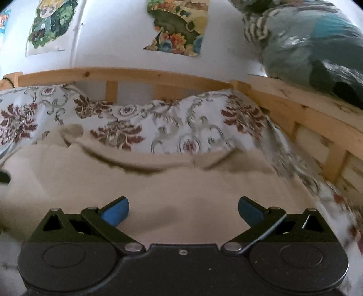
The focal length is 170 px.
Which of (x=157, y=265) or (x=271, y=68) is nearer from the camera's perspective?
(x=157, y=265)

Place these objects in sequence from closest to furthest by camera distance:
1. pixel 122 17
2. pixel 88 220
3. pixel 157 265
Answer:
pixel 157 265
pixel 88 220
pixel 122 17

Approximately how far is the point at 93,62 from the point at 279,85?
734 millimetres

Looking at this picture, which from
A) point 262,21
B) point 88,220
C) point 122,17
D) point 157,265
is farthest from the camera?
point 122,17

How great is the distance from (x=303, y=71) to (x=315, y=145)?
8.01 inches

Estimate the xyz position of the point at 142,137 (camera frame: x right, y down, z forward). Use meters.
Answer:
(-0.105, -0.050, 0.421)

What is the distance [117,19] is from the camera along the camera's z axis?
49.4 cm

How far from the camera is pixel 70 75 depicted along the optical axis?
0.503 m

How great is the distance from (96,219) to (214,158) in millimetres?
276

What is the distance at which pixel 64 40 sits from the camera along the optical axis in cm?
46.7

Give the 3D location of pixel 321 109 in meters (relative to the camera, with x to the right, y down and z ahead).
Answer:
(0.373, -0.128, 0.333)

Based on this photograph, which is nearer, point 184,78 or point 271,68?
point 271,68

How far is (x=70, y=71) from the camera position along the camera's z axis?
500 mm

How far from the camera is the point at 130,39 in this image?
553 millimetres

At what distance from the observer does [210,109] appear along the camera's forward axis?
500 millimetres

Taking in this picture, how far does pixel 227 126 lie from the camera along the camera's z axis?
45.4cm

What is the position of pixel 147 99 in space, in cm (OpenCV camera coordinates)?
(-14.3, -23.0, 64.2)

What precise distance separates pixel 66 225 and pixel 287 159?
0.429 m

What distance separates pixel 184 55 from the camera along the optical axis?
636 millimetres

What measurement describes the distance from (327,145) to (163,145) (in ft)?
1.434

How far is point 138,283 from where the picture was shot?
0.038 metres

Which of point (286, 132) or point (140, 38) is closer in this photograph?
point (286, 132)

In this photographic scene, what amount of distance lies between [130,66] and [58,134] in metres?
0.421
